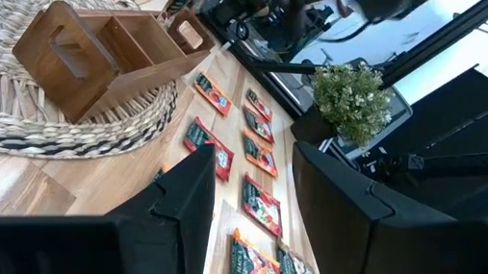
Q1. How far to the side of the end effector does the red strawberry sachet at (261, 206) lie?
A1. Close to 3.2 centimeters right.

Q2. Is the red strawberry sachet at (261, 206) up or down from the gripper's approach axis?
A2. Move the gripper down.

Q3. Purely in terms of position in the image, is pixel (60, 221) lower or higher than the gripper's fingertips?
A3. In the image, pixel (60, 221) appears lower than the gripper's fingertips.

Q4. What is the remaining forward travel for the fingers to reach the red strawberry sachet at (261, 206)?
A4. About 24.0 centimeters, forward only.

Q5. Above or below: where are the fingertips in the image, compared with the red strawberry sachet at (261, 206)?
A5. In the image, the fingertips are above the red strawberry sachet at (261, 206).

